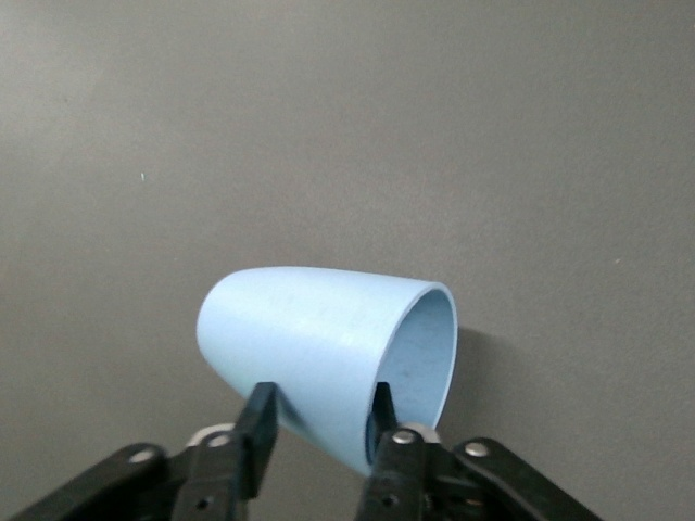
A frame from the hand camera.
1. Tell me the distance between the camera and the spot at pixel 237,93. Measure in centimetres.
Along the camera's viewing axis, the spot at pixel 237,93 is 32.6 cm out.
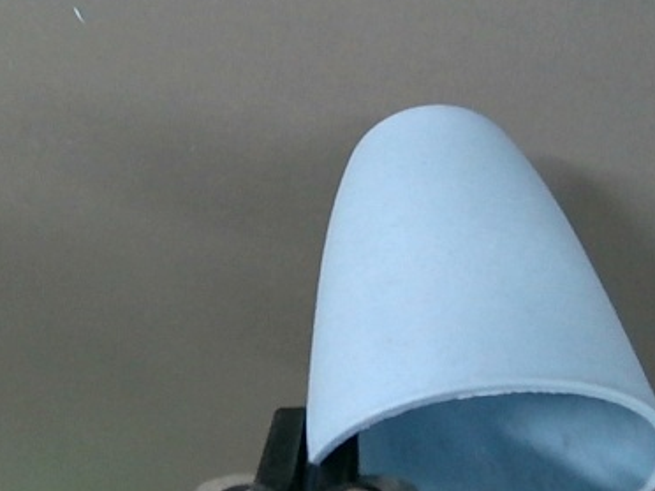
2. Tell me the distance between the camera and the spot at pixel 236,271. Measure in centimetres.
Along the camera's viewing axis, the spot at pixel 236,271 is 33.1 cm out.
